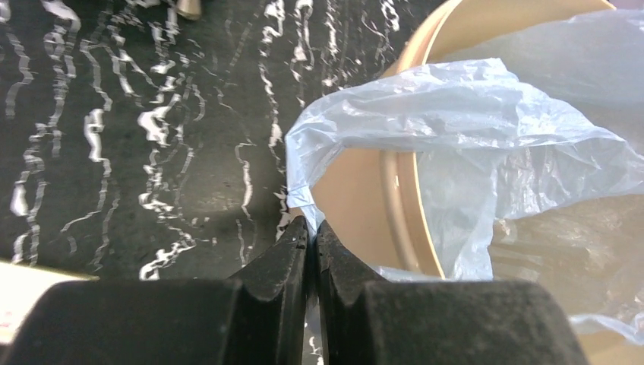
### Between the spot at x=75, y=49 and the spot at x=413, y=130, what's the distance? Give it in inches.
13.6 inches

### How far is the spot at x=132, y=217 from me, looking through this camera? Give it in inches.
12.3 inches

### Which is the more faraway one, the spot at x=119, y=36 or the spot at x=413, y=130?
The spot at x=119, y=36

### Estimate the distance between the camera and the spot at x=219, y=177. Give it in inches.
13.6 inches

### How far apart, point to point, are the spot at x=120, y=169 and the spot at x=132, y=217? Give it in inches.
1.9 inches

